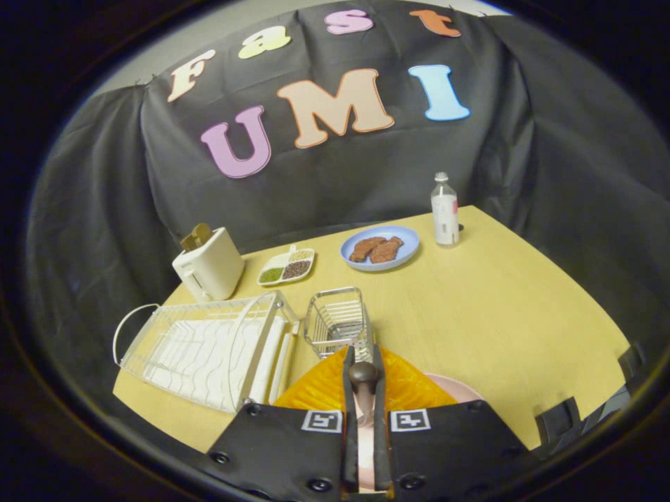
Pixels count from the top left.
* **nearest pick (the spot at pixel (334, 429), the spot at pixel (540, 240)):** spot at pixel (334, 429)
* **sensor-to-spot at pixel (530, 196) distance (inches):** 24.5
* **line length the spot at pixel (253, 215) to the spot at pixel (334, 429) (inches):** 36.0
